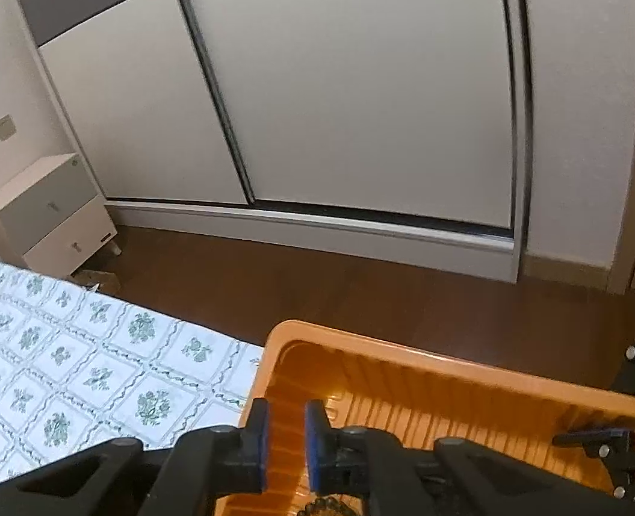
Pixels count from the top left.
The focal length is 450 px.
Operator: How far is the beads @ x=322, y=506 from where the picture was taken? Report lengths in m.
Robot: I'd estimate 0.29 m.
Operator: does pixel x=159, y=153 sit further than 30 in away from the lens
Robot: yes
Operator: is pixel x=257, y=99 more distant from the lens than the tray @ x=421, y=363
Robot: yes
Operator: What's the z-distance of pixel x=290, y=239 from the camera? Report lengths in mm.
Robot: That's 1511 mm.
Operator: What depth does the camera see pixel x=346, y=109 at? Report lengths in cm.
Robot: Close to 115 cm.
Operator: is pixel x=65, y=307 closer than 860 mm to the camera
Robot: yes
